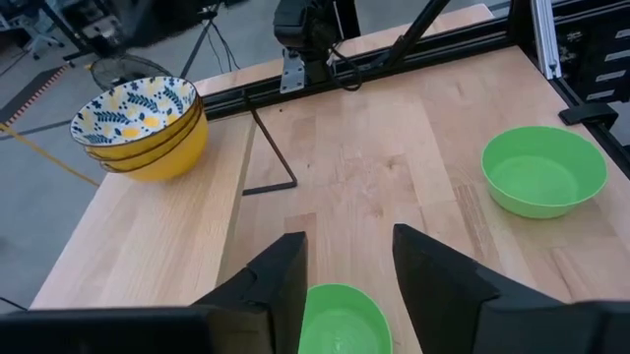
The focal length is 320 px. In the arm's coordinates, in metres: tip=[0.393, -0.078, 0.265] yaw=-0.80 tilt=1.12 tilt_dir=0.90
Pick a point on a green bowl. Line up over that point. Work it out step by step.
Green bowl: pixel (345, 324)
Spot straight below the gripper: below the picture
Offset right in the picture ≈ -0.048 m
Offset up in the picture ≈ 0.060 m
Picture right, in the arm's axes = (cos(yaw), sin(yaw)) = (cos(-0.80), sin(-0.80)) = (0.697, -0.717)
Picture up, in the arm's axes = (-sin(yaw), cos(yaw)) = (0.717, 0.697)
Move = offset right × picture right + offset up × picture up = -0.048 × (0.697, -0.717) + 0.060 × (0.717, 0.697) = (0.010, 0.076) m
New position = tip + move = (0.393, -0.078) + (0.010, 0.076) = (0.403, -0.002) m
Distance to move = √(0.010² + 0.076²) = 0.077 m
Lined up already (within 0.02 m)? 0.077 ≥ 0.02, so no
